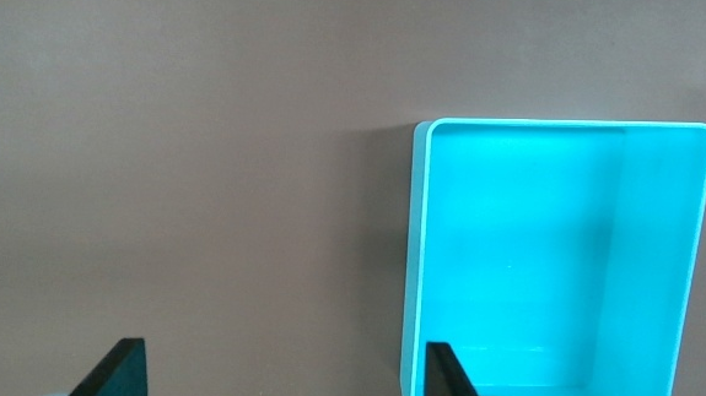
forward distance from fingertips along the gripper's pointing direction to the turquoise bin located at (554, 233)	33.7 cm.
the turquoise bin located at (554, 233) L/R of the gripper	Right.
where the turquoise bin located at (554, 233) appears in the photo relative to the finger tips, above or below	Above.
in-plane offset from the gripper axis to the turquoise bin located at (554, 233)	26.4 cm to the right, then 3.8 cm down.
